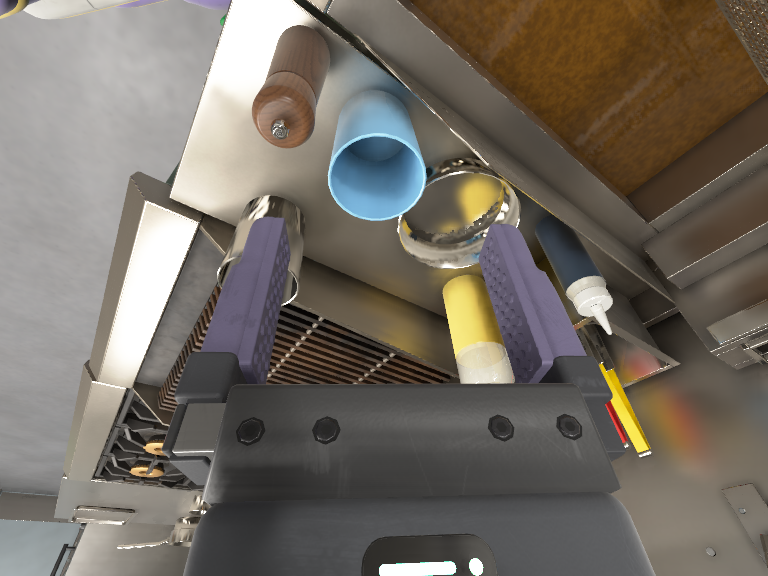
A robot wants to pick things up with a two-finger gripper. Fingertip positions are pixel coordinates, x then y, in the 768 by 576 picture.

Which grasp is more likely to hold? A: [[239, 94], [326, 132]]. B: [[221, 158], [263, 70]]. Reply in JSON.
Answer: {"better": "A", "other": "slips"}

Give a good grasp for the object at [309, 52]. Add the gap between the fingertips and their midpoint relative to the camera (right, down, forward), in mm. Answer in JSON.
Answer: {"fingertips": [[244, 81], [328, 122]], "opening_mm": 69, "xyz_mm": [-77, -150, 296]}

